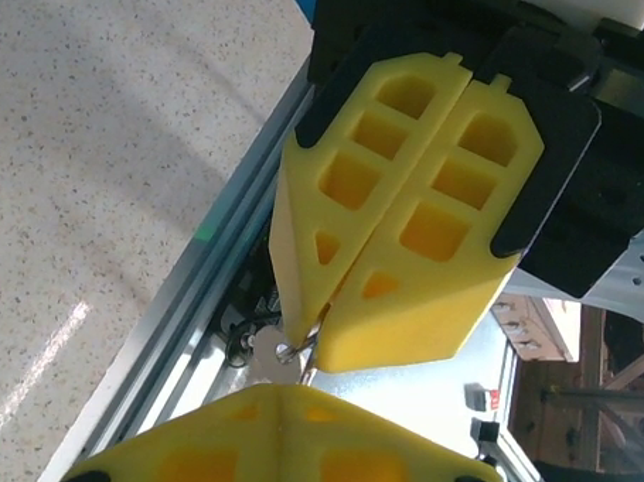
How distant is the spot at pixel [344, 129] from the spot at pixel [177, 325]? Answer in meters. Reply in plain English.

The spot at pixel [177, 325] and the spot at pixel [344, 129] sit about 0.348 m from each other.

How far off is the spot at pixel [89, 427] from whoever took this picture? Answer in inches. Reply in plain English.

From the viewpoint of this photo, the spot at pixel [89, 427] is 14.2 in away.

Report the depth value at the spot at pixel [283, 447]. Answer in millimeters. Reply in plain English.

Looking through the camera, the spot at pixel [283, 447] is about 70 mm away.

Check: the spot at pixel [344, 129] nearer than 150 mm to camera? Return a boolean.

True

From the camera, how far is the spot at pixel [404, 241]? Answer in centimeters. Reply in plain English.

The estimated depth of the spot at pixel [404, 241] from the camera is 11.0 cm.

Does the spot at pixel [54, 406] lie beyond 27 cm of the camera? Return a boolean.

True

